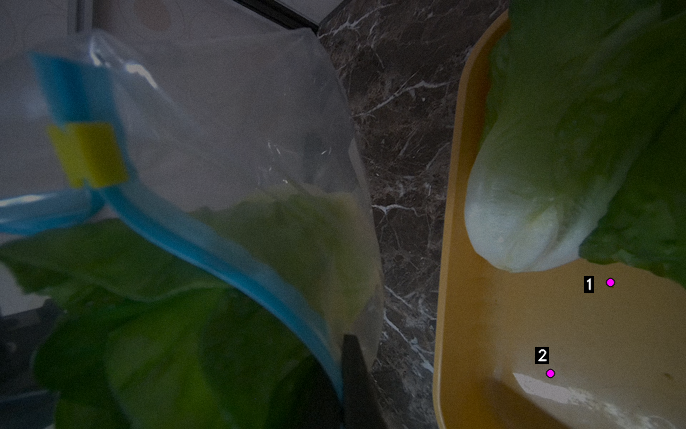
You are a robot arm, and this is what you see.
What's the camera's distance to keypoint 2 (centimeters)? 20.4
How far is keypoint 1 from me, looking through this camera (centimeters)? 17.9
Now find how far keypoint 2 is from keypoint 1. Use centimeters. 8.6
